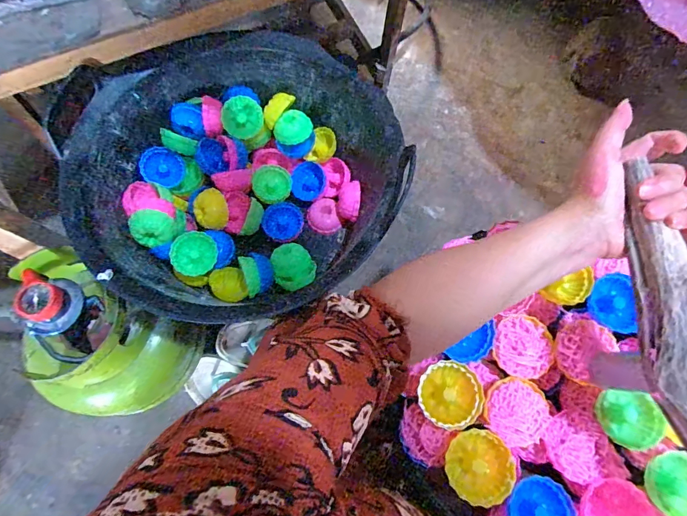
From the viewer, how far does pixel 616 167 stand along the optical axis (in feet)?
1.044

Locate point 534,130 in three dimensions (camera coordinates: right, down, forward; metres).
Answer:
(0.475, -0.318, 1.018)

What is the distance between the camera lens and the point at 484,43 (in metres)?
1.114

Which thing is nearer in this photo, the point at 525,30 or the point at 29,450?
the point at 29,450

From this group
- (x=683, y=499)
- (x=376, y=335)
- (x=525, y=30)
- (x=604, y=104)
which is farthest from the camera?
(x=525, y=30)

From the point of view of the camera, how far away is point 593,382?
39.2cm

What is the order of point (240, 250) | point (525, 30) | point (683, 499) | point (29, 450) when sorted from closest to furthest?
point (683, 499), point (240, 250), point (29, 450), point (525, 30)

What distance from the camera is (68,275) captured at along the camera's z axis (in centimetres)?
63.3

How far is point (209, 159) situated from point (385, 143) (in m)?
0.277

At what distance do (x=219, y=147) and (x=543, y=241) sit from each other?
19.65 inches

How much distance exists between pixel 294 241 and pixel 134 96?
11.91 inches

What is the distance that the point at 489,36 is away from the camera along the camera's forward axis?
44.72 inches

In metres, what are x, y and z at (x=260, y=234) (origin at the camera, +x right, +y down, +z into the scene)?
(-0.130, -0.036, 0.648)

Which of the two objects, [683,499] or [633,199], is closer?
[633,199]

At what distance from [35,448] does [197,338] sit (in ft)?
1.195

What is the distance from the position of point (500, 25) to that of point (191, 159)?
99.6 centimetres

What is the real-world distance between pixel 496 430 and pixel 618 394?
13.9 centimetres

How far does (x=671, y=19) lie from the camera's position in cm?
54.4

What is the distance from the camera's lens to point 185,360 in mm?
694

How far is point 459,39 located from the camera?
3.699 ft

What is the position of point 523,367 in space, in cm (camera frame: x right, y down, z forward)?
(17.6, 10.7, 40.2)

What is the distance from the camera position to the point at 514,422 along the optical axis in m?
0.377

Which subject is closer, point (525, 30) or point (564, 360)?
point (564, 360)
